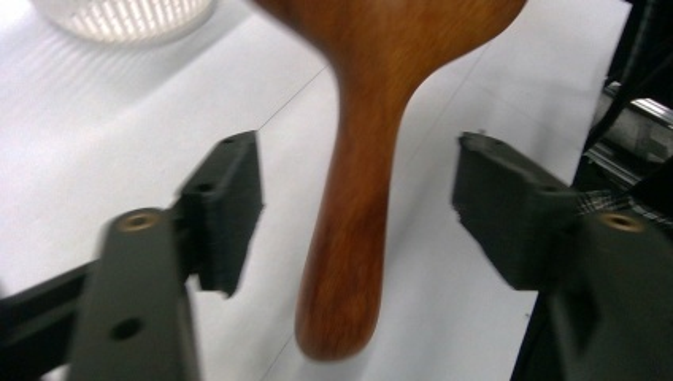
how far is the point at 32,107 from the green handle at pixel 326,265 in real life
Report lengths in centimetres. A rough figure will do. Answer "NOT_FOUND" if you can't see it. NOT_FOUND
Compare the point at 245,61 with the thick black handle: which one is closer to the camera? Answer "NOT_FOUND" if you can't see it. NOT_FOUND
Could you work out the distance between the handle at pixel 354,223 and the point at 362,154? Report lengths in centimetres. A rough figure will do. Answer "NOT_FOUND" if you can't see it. 2cm
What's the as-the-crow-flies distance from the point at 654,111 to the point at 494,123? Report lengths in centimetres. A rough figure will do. 150cm
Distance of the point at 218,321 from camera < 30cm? yes
